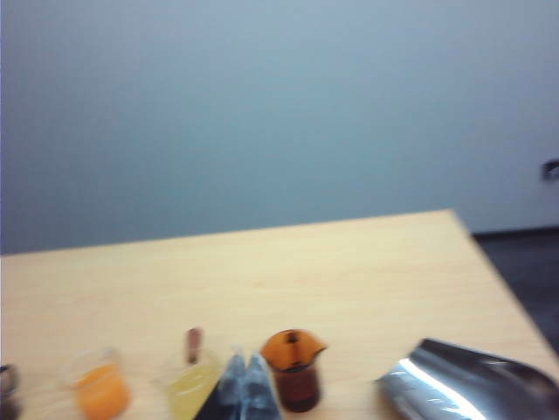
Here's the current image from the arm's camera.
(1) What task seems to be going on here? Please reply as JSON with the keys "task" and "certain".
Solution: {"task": "possibly handling or picking up containers on a table with a gripper", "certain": false}
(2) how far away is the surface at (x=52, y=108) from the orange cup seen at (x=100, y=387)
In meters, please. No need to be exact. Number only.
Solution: 1.6
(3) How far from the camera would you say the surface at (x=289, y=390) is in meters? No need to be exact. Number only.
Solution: 0.4
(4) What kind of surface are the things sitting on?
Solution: A light wooden tabletop
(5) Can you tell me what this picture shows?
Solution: A blurry view over a pale wooden table against a blue-grey wall, with orange, yellow and reddish-brown cup-like containers and a shiny metallic object along the near side.
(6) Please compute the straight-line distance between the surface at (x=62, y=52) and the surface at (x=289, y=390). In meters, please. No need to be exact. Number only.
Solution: 1.7
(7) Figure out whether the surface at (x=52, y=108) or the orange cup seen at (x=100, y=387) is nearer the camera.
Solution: orange cup seen at (x=100, y=387)
